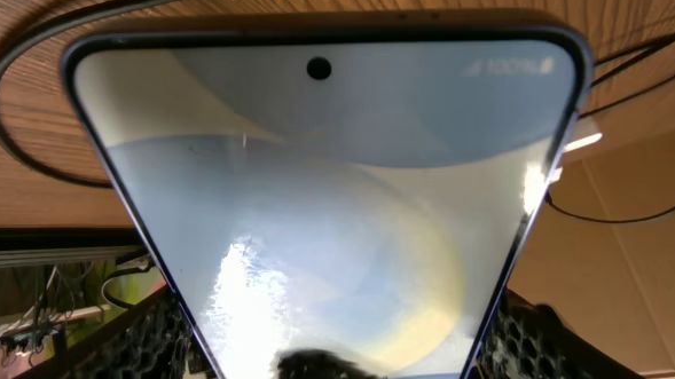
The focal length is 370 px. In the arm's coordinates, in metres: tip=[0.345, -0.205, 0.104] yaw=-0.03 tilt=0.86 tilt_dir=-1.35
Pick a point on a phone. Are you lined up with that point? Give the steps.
Phone: at (329, 144)
Going straight down, the gripper lands at: (340, 305)
Offset right in the image ≈ 0.006 m (as if seen from straight overhead; perspective puts the point's pixel left of the landing spot)
Offset up in the image ≈ 0.039 m
Image right, in the arm's axes = (cos(yaw), sin(yaw)) = (cos(-0.03), sin(-0.03)) = (1.000, -0.030)
Image up, in the arm's axes = (-sin(yaw), cos(yaw)) = (0.030, 1.000)
Move = offset right · image right + offset up · image up = 0.006 · (1.000, -0.030) + 0.039 · (0.030, 1.000) = (0.007, 0.039) m
New position = tip + move = (0.345, -0.205) + (0.007, 0.039) = (0.352, -0.166) m
Length of the move = √(0.007² + 0.039²) = 0.040 m
Lined up (within 0.02 m)? 0.040 ≥ 0.02, so no
